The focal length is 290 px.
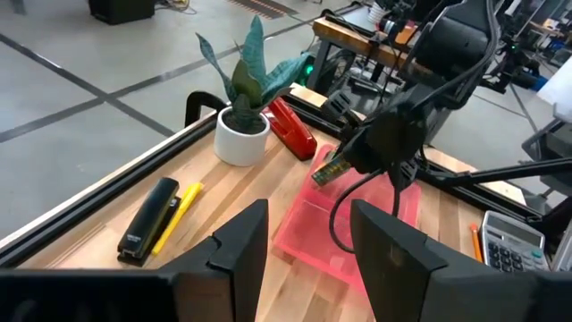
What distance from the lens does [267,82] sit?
1.686 ft

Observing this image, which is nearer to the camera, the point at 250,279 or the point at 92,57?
the point at 250,279

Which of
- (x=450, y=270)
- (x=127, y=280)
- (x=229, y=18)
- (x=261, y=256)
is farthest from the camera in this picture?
(x=229, y=18)

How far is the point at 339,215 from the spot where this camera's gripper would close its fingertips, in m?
0.437

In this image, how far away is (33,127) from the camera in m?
1.588

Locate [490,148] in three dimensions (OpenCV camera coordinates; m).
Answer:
(2.007, -0.143, 2.840)

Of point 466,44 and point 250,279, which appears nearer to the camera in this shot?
point 250,279

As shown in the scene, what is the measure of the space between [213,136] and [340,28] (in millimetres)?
1366

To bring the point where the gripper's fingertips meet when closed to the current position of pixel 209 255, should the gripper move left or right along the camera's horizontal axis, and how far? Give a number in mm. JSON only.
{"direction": "left", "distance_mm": 27}

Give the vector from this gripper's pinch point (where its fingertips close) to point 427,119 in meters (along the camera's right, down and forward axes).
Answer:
(0.149, -0.069, 0.219)

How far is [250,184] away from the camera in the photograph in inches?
20.90

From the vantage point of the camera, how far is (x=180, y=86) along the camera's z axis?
7.570 ft

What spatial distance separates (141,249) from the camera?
363 millimetres

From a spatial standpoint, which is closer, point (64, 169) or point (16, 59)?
point (64, 169)

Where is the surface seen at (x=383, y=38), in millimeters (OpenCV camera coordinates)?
(531, -686, 1588)

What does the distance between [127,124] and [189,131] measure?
1.491 m

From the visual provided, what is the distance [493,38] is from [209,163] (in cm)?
45.9

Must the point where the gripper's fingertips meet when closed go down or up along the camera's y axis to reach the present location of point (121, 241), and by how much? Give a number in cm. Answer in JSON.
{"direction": "down", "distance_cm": 7.7}

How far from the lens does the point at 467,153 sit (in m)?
2.648

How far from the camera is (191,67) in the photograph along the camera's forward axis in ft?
8.479

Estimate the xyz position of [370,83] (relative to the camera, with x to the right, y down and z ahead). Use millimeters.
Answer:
(751, -723, 2622)

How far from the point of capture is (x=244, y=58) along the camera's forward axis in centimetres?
51.3

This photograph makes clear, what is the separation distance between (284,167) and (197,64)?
2.403 m

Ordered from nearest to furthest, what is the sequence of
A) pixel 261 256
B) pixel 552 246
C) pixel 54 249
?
pixel 261 256, pixel 54 249, pixel 552 246

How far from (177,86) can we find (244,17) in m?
2.252

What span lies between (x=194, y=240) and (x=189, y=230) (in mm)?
19

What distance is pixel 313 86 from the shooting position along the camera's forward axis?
1.950 metres
